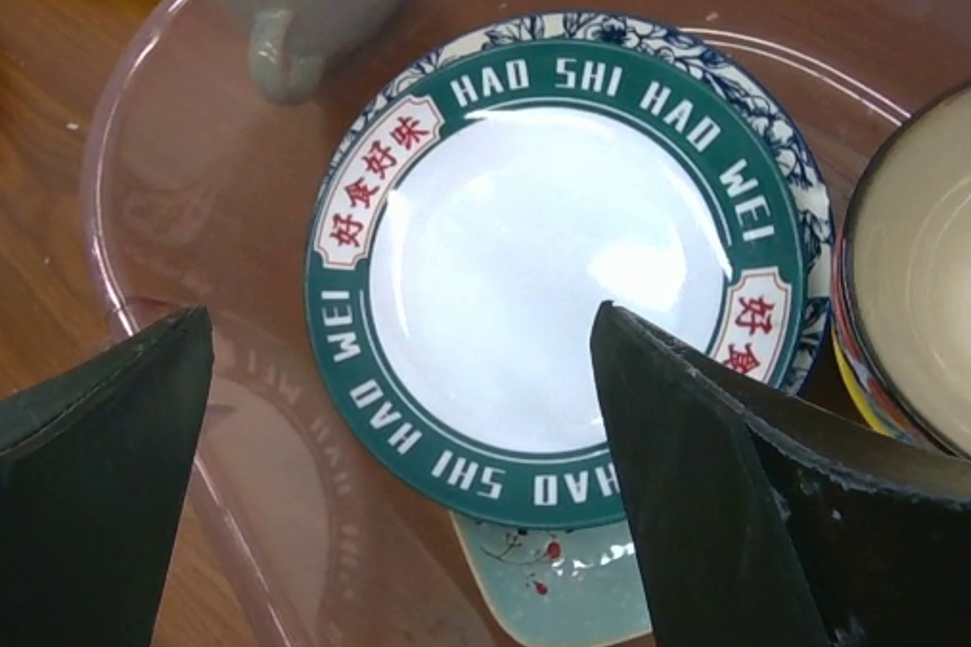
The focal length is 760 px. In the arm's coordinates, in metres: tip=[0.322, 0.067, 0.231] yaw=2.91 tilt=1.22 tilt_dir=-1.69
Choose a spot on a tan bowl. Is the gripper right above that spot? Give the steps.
Tan bowl: at (924, 219)
Going straight down, the gripper lands at: (524, 407)
Gap right in the image ≈ 0.133 m
Gap up in the image ≈ 0.046 m
Image right, in the arm's axes = (cos(yaw), sin(yaw)) = (cos(2.91), sin(2.91)) = (-0.973, 0.230)
Image up, in the arm's axes = (-sin(yaw), cos(yaw)) = (-0.230, -0.973)
Move = gap right · image right + gap up · image up = 0.133 · (-0.973, 0.230) + 0.046 · (-0.230, -0.973) = (-0.140, -0.014) m
Goal = tip + move = (0.322, 0.067) + (-0.140, -0.014) = (0.182, 0.053) m
Length of the move = √((-0.140)² + (-0.014)²) = 0.141 m
Lined up (within 0.02 m)? 0.141 ≥ 0.02, so no
